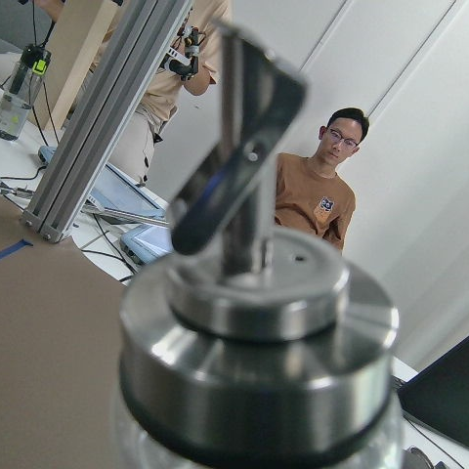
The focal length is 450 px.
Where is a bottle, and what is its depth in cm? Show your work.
Location: (22, 87)
Edges: (1, 137), (40, 45)
Size in pixels = sqrt((40 - 1)**2 + (137 - 45)**2) = 100 px
True size ~ 23.8 cm
Depth = focal length * true size / size in pixels = 450 * 23.8 / 100 = 107.1 cm
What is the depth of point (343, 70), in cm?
228.1
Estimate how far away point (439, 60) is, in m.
2.174
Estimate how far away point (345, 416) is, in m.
0.144
